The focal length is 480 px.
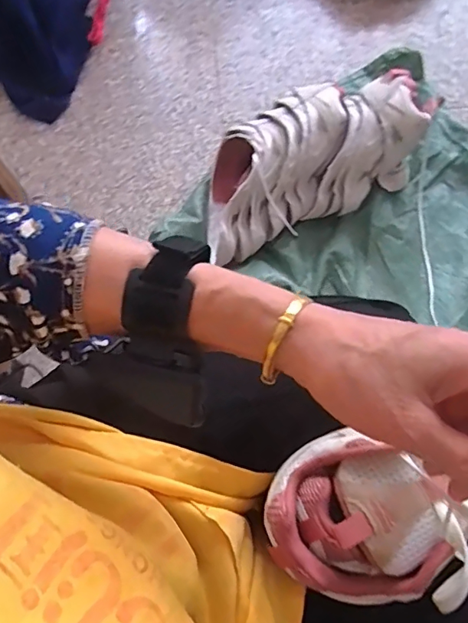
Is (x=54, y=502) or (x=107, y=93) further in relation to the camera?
(x=107, y=93)

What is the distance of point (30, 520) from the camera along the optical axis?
233 mm

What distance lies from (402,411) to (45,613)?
0.600ft

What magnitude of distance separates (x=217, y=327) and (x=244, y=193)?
596 millimetres

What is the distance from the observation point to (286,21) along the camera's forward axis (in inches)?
44.53

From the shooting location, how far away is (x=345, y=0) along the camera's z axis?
115.3cm

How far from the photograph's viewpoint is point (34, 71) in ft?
3.486

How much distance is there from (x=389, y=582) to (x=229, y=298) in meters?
0.231

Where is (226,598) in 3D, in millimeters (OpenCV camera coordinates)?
(-5, 194, 326)

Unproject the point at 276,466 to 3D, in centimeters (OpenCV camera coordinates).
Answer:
(3.2, 11.9, 36.9)

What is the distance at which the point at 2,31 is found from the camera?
41.81 inches

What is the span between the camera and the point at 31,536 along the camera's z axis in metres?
0.229

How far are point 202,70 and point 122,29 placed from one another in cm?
25.8

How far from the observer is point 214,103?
1.055 metres

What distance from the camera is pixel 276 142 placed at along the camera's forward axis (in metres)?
0.813

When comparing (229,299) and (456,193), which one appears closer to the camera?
(229,299)

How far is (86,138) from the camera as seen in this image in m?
1.027

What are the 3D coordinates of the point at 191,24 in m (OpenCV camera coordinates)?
(-0.100, -0.680, 1.139)

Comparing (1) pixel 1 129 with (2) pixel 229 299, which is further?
(1) pixel 1 129

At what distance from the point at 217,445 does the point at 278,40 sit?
1053 millimetres

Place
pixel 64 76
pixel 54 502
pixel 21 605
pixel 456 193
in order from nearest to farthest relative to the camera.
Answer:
pixel 21 605
pixel 54 502
pixel 456 193
pixel 64 76

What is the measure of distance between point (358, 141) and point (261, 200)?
195 mm

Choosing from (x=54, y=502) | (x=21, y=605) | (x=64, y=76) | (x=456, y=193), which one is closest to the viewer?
(x=21, y=605)
